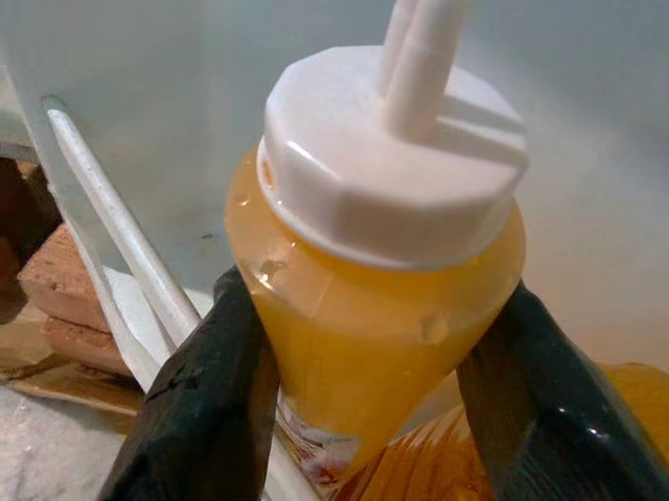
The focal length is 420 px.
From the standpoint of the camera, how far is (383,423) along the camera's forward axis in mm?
82

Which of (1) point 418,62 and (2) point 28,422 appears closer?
(1) point 418,62

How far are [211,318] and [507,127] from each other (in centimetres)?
5.4

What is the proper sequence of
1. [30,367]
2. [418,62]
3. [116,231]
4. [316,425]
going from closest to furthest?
[418,62], [316,425], [116,231], [30,367]

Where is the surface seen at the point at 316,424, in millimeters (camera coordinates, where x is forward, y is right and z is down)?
(85, -3, 36)

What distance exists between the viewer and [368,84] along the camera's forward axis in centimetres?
6.3

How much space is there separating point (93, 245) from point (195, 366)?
0.211 meters

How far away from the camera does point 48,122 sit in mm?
179

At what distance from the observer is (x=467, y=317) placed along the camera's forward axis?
0.201ft

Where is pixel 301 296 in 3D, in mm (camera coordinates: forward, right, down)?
(59, -4, 7)

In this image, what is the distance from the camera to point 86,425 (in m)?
0.492

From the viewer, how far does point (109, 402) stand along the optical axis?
45.4 centimetres

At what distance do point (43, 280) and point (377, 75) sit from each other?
40.0cm

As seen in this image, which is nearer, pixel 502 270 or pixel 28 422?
pixel 502 270

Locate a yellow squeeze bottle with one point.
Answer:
(376, 304)

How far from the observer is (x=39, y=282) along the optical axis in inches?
14.31

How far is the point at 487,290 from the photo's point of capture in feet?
0.207
